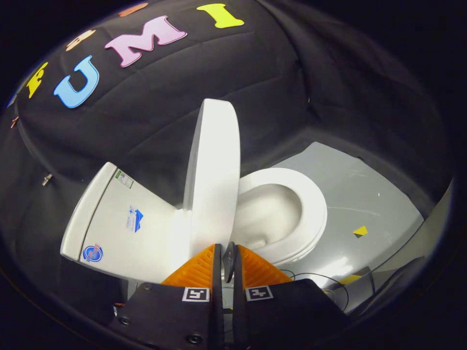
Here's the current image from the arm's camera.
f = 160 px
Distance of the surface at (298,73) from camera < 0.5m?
No

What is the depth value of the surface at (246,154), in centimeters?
107.2cm

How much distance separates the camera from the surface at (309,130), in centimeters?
107.6cm

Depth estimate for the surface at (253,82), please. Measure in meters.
0.715m

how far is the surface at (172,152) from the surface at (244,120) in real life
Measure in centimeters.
48.0cm

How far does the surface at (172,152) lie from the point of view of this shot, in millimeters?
876mm

